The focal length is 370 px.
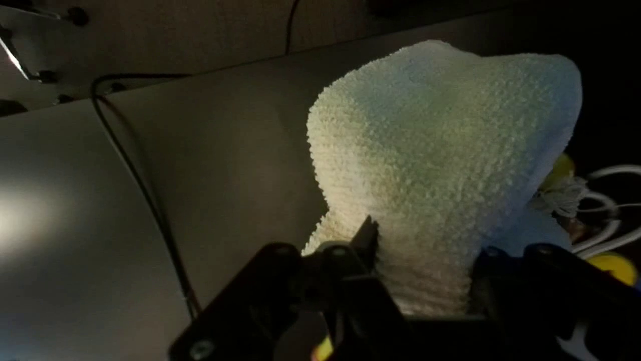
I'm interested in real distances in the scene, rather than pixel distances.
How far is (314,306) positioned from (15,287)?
0.97m

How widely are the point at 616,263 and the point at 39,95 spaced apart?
2.21m

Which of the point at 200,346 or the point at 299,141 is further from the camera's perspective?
the point at 299,141

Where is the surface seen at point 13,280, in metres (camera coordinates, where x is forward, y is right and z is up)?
(0.799, -0.671, -0.213)

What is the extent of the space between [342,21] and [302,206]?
0.84 meters

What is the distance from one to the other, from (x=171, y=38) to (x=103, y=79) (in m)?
0.88

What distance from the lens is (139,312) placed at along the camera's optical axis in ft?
2.09

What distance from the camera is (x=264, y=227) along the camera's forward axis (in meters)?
0.48

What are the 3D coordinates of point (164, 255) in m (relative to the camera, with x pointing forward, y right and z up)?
(0.571, -0.246, -0.114)

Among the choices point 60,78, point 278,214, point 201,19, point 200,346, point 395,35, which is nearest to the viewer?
point 200,346

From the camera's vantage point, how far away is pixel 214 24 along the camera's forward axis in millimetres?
1268

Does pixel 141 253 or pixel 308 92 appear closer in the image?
pixel 308 92

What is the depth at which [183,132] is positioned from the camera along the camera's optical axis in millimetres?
492

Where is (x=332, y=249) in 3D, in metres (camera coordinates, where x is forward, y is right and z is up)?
(0.124, 0.003, -0.023)

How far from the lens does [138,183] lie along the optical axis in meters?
0.54

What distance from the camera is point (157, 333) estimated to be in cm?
63.0

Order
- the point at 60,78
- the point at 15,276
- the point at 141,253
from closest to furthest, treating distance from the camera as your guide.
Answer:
1. the point at 141,253
2. the point at 15,276
3. the point at 60,78

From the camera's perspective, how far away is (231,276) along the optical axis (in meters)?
0.52

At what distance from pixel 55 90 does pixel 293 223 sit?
5.894ft

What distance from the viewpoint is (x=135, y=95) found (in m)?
0.51

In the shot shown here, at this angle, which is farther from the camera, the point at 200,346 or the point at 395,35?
the point at 395,35

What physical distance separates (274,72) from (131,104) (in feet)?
0.79

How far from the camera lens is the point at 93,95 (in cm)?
54.3
